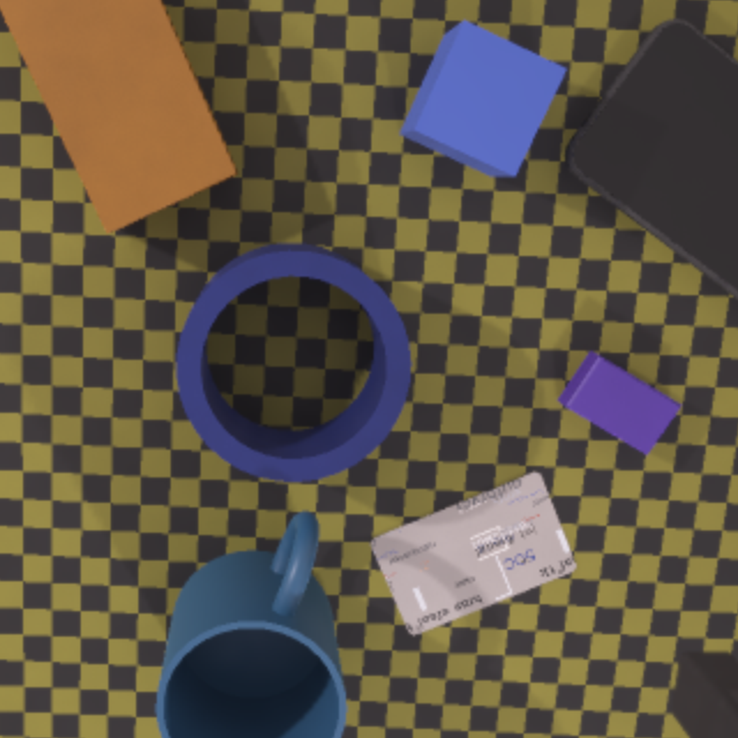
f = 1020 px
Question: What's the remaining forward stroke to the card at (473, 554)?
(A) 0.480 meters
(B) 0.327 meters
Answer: (B)

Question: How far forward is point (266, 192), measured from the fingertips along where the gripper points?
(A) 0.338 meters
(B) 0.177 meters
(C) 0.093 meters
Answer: (A)

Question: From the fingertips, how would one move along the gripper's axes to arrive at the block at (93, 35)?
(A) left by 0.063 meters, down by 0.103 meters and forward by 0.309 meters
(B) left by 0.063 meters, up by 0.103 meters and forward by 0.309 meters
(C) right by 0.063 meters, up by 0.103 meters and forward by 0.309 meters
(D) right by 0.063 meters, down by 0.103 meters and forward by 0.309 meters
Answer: (B)

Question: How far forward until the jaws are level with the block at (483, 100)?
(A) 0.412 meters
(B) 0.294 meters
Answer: (B)

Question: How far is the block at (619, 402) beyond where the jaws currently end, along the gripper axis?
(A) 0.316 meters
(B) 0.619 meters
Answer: (A)

